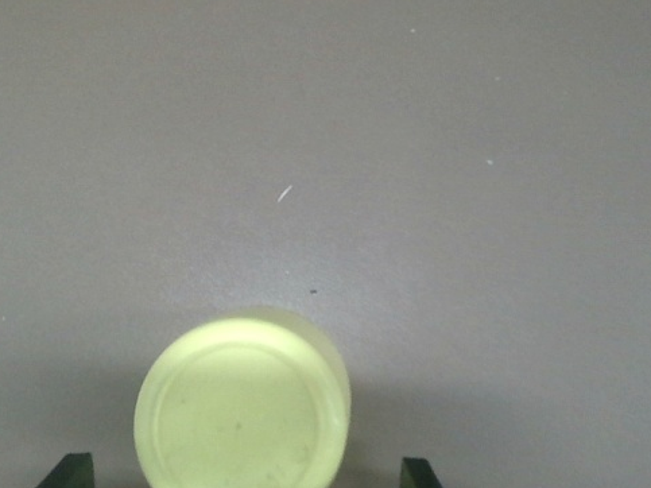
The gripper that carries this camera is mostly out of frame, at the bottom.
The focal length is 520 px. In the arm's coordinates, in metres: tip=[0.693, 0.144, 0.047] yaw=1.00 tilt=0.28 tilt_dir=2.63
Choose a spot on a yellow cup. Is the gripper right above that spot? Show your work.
Yellow cup: at (244, 421)
Where the gripper would land: (252, 471)
Error right in the picture ~ 0.000 m
Error up in the picture ~ 0.018 m
Picture right, in the arm's axes = (cos(yaw), sin(yaw)) = (cos(1.00), sin(1.00)) = (0.540, 0.841)
Picture up, in the arm's axes = (-sin(yaw), cos(yaw)) = (-0.841, 0.540)
Move = error right * picture right + error up * picture up = 0.000 * (0.540, 0.841) + 0.018 * (-0.841, 0.540) = (-0.015, 0.010) m
Target = tip + move = (0.693, 0.144) + (-0.015, 0.010) = (0.678, 0.154) m
Length of the move = sqrt((-0.015)**2 + 0.010**2) = 0.018 m
Lined up (within 0.02 m)? 0.018 < 0.02, so yes
